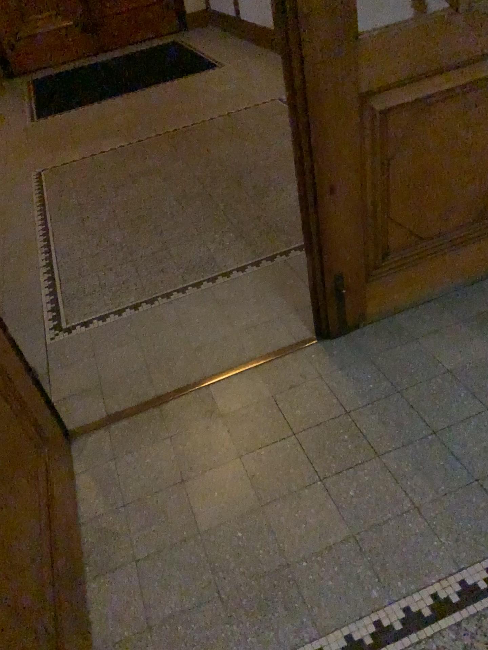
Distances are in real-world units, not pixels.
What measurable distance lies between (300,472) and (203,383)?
57cm

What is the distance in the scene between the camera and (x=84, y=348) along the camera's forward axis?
2.42 meters

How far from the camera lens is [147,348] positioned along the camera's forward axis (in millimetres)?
2334

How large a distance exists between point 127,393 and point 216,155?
238 cm

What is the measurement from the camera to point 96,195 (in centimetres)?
375

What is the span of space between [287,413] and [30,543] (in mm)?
943

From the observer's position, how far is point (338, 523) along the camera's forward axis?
5.06 feet

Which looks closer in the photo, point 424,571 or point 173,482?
point 424,571

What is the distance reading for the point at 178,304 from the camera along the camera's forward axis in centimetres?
255

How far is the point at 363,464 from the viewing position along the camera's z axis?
1683 mm

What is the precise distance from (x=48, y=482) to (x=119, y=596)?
0.37 metres

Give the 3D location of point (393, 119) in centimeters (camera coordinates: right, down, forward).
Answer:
(48, -64, 172)

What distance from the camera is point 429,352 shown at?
6.54 ft

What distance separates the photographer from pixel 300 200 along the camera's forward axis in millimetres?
1772

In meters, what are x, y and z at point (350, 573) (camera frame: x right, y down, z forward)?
(0.29, 0.68, 1.42)

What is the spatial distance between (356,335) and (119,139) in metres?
3.35

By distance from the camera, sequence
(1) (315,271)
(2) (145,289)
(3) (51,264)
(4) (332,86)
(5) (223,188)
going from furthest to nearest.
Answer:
(5) (223,188) → (3) (51,264) → (2) (145,289) → (1) (315,271) → (4) (332,86)

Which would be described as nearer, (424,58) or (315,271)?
(424,58)

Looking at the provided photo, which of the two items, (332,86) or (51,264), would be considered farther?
(51,264)

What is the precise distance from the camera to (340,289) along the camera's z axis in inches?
80.3

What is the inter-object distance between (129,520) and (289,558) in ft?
1.70

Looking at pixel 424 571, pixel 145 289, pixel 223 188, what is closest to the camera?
pixel 424 571

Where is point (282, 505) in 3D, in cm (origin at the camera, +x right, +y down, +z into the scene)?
(12, 56, 162)
